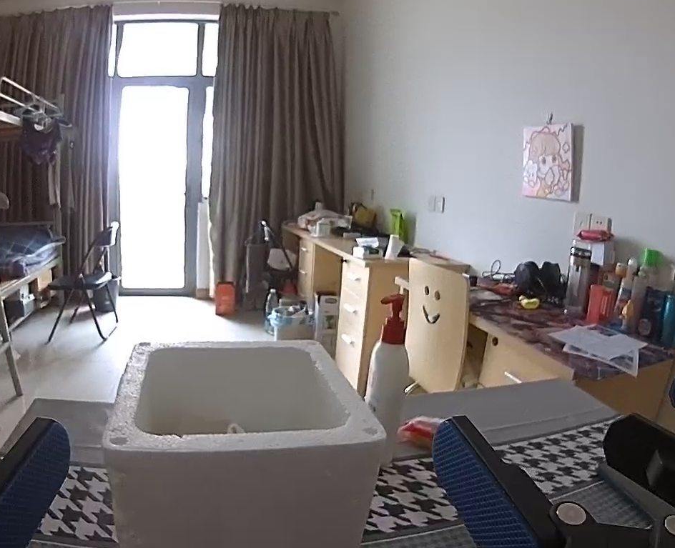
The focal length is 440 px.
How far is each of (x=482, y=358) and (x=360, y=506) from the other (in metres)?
1.095

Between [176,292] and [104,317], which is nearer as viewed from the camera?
[104,317]

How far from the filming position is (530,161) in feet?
5.659

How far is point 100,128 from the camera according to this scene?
3.247 metres

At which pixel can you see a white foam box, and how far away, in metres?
(244, 481), 0.234 metres

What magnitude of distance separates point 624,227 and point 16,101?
316.8cm

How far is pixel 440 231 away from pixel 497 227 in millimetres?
529

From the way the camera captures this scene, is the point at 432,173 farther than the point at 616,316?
Yes

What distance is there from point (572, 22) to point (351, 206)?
2.454 m

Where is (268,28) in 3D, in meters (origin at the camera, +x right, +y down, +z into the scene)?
(-0.537, -2.278, 3.586)

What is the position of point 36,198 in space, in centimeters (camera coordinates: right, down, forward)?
(-257.1, -69.5, 314.0)

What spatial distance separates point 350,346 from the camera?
2.260 meters

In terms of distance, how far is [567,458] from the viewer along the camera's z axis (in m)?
0.510

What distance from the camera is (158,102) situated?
11.631 ft

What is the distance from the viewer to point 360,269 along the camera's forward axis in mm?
2124

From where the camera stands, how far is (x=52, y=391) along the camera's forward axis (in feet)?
6.096

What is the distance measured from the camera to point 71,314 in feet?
9.960

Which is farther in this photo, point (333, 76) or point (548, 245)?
point (333, 76)
